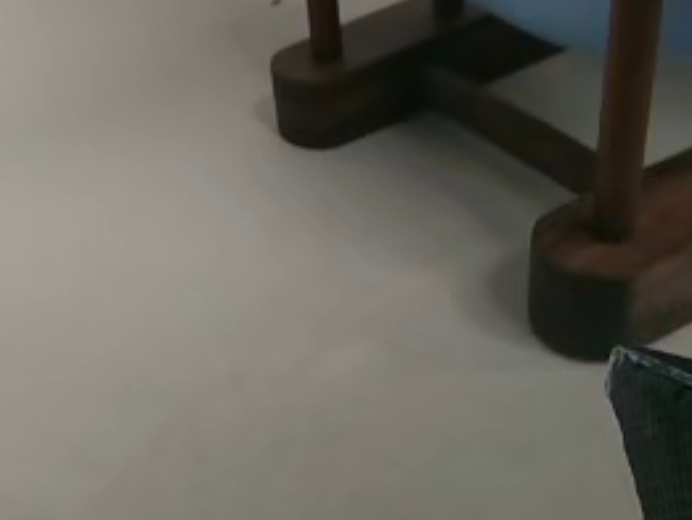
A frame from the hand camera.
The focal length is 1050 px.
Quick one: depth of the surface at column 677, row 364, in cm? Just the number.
10
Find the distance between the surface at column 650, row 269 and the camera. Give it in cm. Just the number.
18
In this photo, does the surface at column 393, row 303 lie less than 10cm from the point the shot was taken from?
no
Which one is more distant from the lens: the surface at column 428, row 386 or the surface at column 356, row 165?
surface at column 356, row 165
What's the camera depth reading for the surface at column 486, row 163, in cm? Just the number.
25
